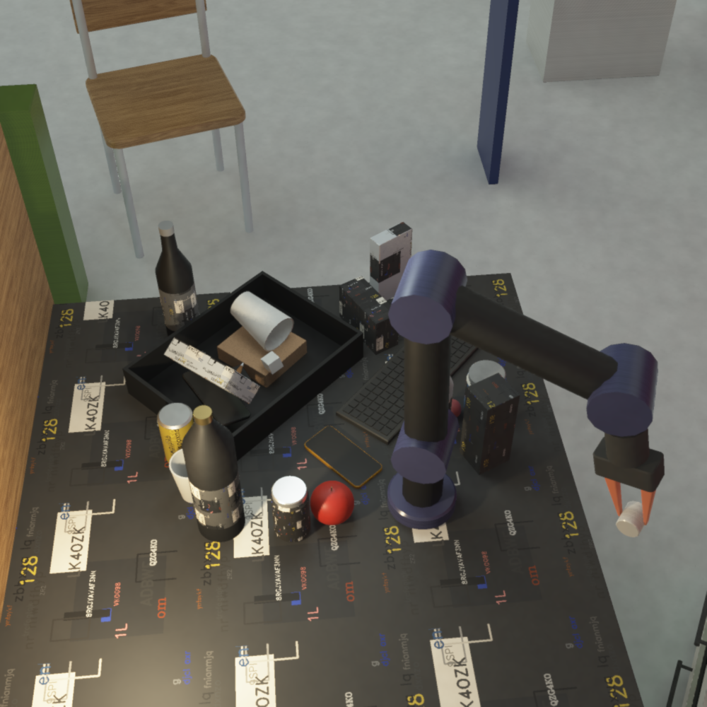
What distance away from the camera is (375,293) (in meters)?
2.180

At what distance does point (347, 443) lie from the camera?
2000 millimetres

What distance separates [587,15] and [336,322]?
2358mm

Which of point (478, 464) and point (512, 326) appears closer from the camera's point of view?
point (512, 326)

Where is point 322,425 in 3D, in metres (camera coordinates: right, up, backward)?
(-0.063, -0.146, -2.043)

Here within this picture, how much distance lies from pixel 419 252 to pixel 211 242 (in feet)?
6.488

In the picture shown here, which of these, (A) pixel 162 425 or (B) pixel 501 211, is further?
(B) pixel 501 211

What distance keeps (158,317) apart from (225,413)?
394 mm

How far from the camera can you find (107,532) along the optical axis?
1868 mm

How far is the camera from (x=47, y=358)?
7.156 ft

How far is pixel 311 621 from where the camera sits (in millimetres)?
1738

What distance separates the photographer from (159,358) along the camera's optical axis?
2.119 metres

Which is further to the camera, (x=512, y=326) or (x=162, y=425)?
(x=162, y=425)

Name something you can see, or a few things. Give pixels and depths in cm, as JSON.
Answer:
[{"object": "block", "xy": [271, 362], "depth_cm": 206.5}, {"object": "box", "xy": [367, 314], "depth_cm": 213.4}]

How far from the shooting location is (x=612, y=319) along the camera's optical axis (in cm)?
315.1

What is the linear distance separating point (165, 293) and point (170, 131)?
1.135 m

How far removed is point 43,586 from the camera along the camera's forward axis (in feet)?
5.872

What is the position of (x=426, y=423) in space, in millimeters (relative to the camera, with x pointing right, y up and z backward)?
(122, -116, -1689)
